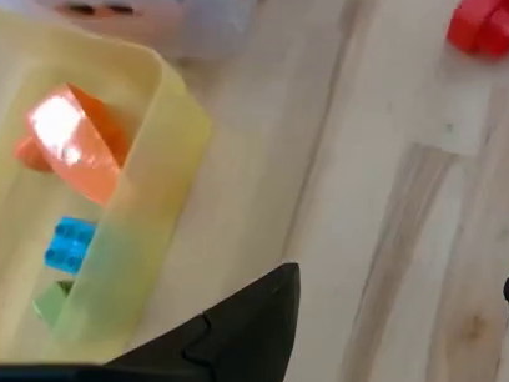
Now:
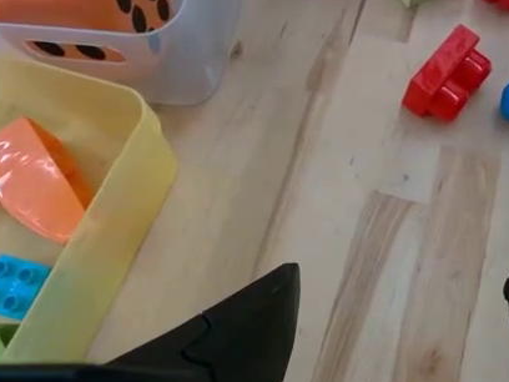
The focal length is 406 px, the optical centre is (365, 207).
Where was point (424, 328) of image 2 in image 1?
[467, 292]
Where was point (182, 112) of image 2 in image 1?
[212, 65]
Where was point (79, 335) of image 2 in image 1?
[132, 292]
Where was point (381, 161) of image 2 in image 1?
[421, 109]
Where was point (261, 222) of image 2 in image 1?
[295, 180]
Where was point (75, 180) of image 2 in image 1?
[117, 143]
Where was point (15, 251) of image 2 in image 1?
[76, 213]
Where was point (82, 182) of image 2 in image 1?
[124, 145]
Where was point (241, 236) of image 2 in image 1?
[276, 195]
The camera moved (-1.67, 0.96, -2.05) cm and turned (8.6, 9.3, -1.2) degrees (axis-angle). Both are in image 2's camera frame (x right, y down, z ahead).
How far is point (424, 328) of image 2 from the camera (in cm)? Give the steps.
In image 1: (467, 292)
Lens distortion: small
Corrected for the turn = (467, 292) rotated by (-8.6, -9.3, 1.2) degrees = (399, 357)
Disparity in y = 357 - 328 = 29 px
Pixels from centre = 357 - 207 = 150 px
Depth = (focal length · move down - pixels from centre · move ahead) / disparity = (406 · 0.96 - 150 · (-2.05)) / 29 = (389.76 - (-307.5)) / 29 = 697.26 / 29 = 24.0 cm
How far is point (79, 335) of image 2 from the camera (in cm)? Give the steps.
In image 1: (132, 292)
Lens distortion: small
Corrected for the turn = (132, 292) rotated by (-8.6, -9.3, 1.2) degrees = (17, 367)
Disparity in x = 17 - 79 = -62 px
Pixels from centre = 17 - 365 = -348 px
Depth = (focal length · move right - pixels from centre · move ahead) / disparity = (406 · (-1.67) - (-348) · (-2.05)) / (-62) = (-678.02 - 713.4) / (-62) = -1391.42 / (-62) = 22.4 cm
